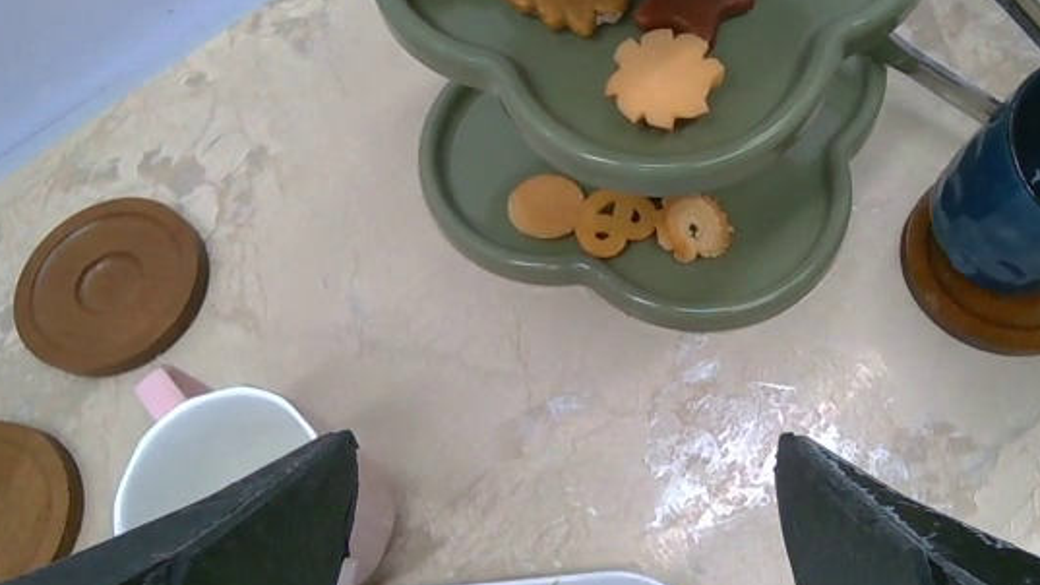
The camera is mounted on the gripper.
The brown saucer at pixel 113,285 measures 10.7cm across.
Of the pair the pinkish-white cup at pixel 212,436 and the brown saucer at pixel 113,285, the one farther out is the brown saucer.
